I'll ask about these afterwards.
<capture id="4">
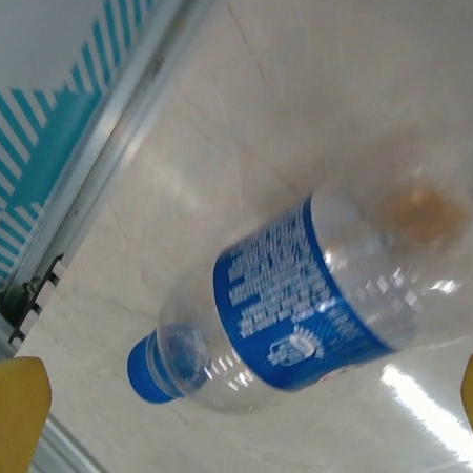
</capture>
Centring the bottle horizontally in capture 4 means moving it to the left.
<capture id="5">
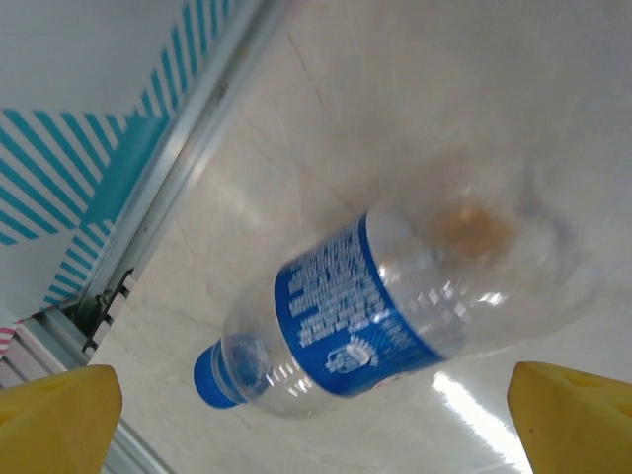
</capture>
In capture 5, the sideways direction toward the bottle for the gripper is right.
